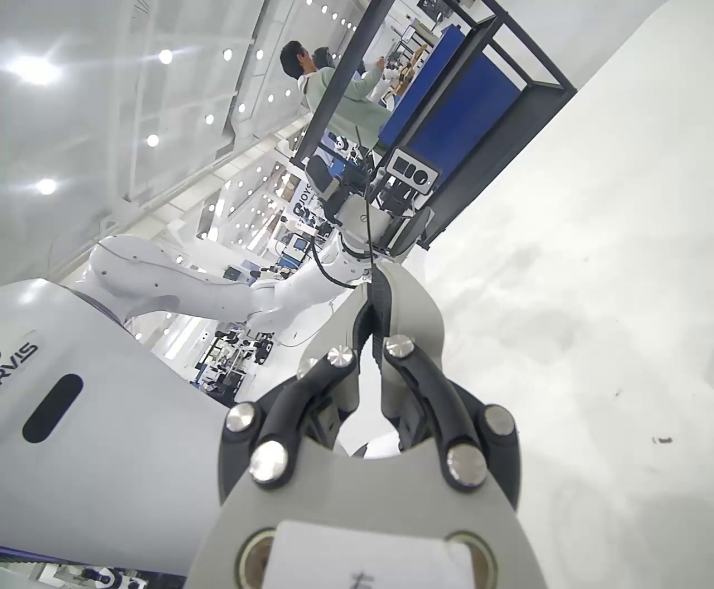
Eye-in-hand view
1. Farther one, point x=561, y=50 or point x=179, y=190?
point x=179, y=190
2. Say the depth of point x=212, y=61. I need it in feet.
~13.1 feet
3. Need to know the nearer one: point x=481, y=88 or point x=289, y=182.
point x=481, y=88
